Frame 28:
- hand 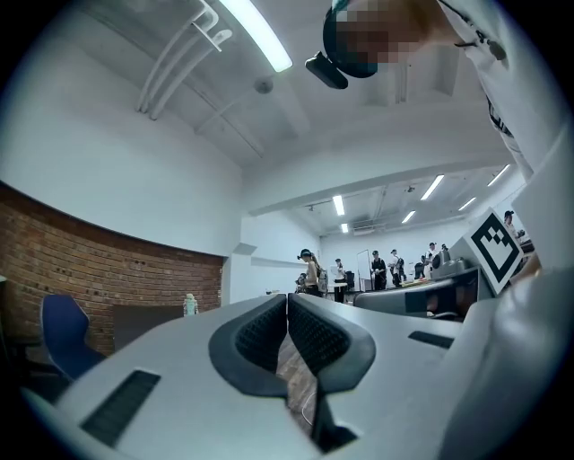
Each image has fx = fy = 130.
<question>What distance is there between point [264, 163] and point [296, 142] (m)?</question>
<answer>About 0.70 m</answer>
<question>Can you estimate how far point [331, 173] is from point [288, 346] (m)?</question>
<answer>About 2.79 m</answer>
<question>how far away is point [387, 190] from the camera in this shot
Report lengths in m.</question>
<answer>About 3.46 m</answer>
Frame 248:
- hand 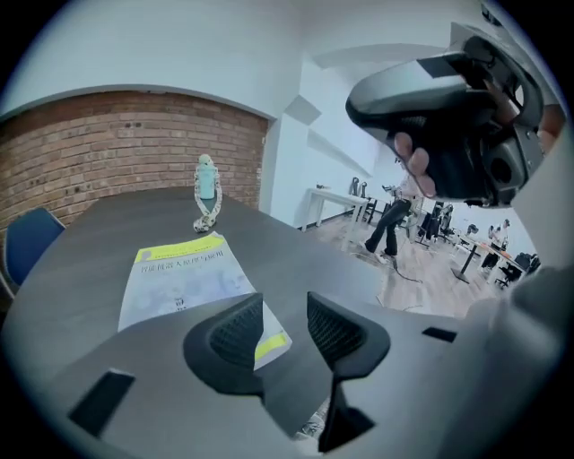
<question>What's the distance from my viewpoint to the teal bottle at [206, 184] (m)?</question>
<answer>About 0.63 m</answer>
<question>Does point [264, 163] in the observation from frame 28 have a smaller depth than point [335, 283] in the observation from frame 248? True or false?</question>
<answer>False</answer>
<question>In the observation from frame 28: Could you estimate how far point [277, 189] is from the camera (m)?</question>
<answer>About 2.04 m</answer>
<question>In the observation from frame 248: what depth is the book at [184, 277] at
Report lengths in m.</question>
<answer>About 0.18 m</answer>
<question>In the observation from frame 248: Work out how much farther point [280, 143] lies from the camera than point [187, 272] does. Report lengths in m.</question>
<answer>About 1.02 m</answer>
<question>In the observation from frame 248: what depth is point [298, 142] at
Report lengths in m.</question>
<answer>About 1.36 m</answer>
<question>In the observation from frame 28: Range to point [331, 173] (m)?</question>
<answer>About 1.67 m</answer>
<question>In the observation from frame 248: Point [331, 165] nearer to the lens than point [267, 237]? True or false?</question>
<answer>False</answer>
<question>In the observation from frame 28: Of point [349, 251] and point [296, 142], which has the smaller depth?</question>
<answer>Point [296, 142]</answer>
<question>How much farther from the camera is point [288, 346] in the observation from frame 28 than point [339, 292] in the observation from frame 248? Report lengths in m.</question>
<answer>1.62 m</answer>
